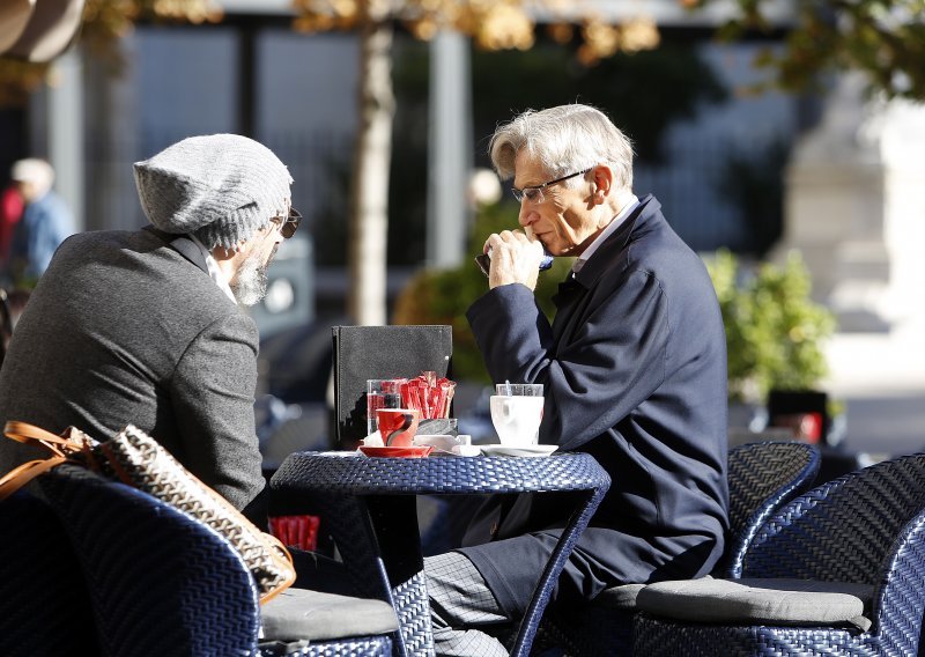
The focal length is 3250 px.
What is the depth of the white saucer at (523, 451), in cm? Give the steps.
Edge pixels: (480, 450), (556, 450)
True span ≈ 16.1 cm
Apparent span = 556 − 480 = 76 px
Distance = focal length × true span / apparent span = 3250 × 16.1 / 76 = 688.5 cm
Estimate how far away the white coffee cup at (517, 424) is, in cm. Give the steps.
Edge pixels: (490, 412), (543, 412)
True span ≈ 11.5 cm
Apparent span = 543 − 490 = 53 px
Distance = focal length × true span / apparent span = 3250 × 11.5 / 53 = 705.2 cm
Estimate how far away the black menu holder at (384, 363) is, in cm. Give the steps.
Edge pixels: (352, 326), (352, 447)
True span ≈ 27.8 cm
Apparent span = 447 − 326 = 121 px
Distance = focal length × true span / apparent span = 3250 × 27.8 / 121 = 746.7 cm
